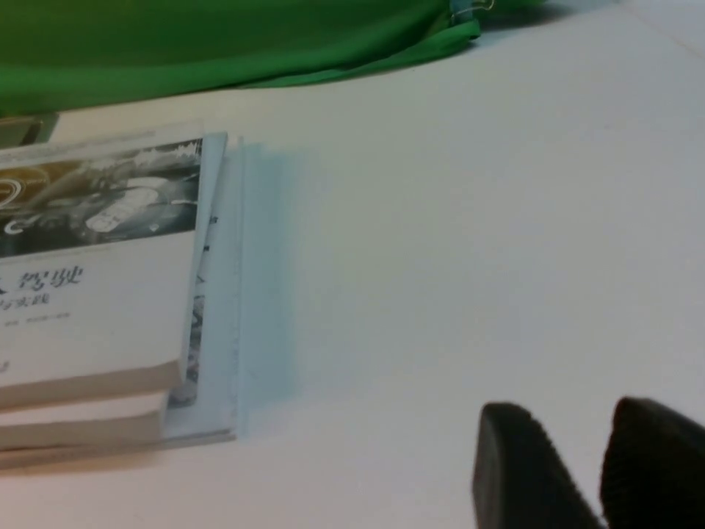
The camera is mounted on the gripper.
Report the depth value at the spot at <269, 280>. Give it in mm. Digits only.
340
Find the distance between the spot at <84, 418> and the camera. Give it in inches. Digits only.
9.3
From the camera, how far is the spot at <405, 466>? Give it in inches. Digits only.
9.7
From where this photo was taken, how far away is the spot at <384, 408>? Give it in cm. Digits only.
26.8
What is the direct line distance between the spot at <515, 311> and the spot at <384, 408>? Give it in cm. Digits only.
8.0
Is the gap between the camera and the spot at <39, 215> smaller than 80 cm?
Yes
